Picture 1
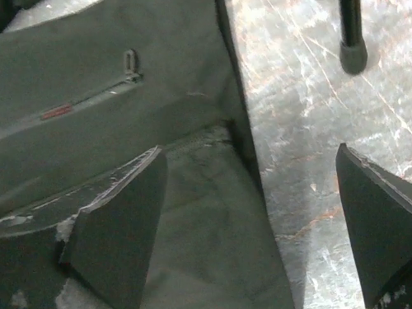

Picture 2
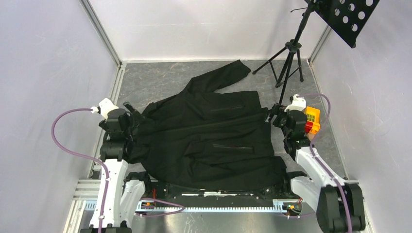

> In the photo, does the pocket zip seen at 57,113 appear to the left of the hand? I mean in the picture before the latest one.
yes
